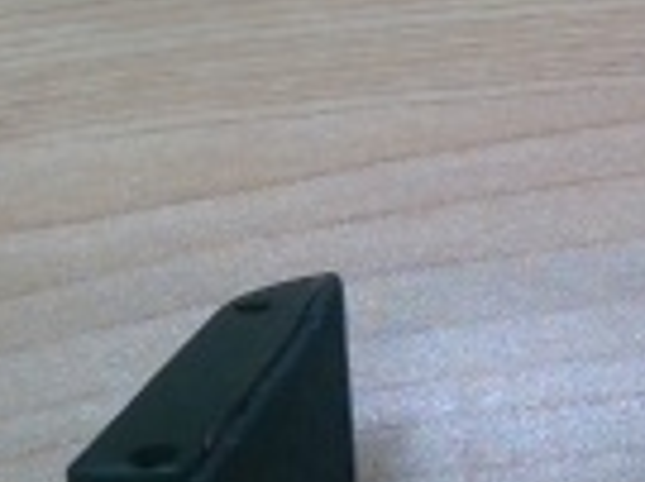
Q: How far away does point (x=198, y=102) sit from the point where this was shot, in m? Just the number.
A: 0.141
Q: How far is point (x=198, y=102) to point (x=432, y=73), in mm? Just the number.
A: 30
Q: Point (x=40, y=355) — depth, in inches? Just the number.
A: 4.9
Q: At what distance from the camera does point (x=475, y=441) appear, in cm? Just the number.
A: 10.9
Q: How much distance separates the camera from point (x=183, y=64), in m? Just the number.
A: 0.145
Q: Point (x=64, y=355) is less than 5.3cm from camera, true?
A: No.
